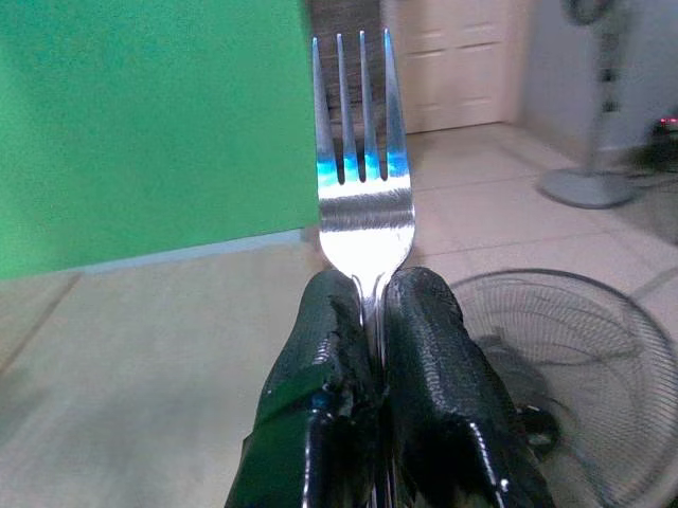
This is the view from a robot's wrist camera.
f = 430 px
The surface at [90, 255] is at a depth of 449 mm.
Of the two, the surface at [291, 256] and the surface at [121, 434], the farther is the surface at [291, 256].
The surface at [387, 266] is at a depth of 100 mm.
The picture puts the surface at [462, 325] at a depth of 76 mm.
The depth at the surface at [144, 451] is 250 mm.
The surface at [399, 183] sits 111 mm from the camera.
